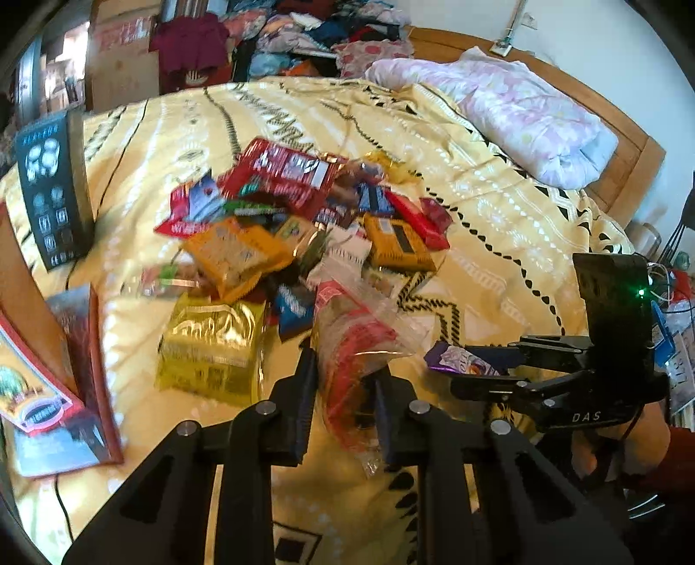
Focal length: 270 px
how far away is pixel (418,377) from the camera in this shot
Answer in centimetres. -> That's 21.2 cm.
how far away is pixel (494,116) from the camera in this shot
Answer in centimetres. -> That's 51.7 cm.
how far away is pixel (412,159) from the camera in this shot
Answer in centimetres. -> That's 53.8 cm.
